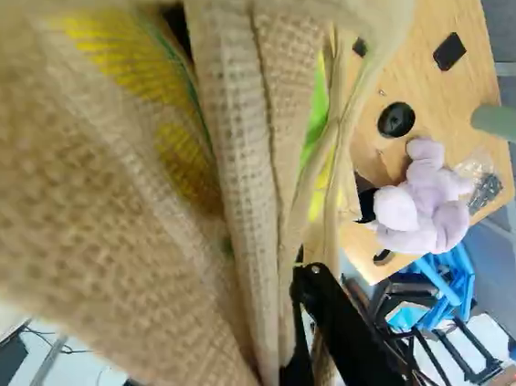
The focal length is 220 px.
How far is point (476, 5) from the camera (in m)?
0.47
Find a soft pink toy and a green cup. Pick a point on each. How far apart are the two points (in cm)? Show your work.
Soft pink toy: pixel (421, 214), depth: about 52.7 cm
Green cup: pixel (488, 117), depth: about 54.3 cm
Gap across the image: about 30.7 cm
Depth gap = 54.3 - 52.7 = 1.6 cm
Straight-line distance = sqrt(gap across the image^2 + depth gap^2) = sqrt(30.7^2 + 1.6^2) = 30.7 cm
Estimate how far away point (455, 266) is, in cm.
164.0
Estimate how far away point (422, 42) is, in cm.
48.6
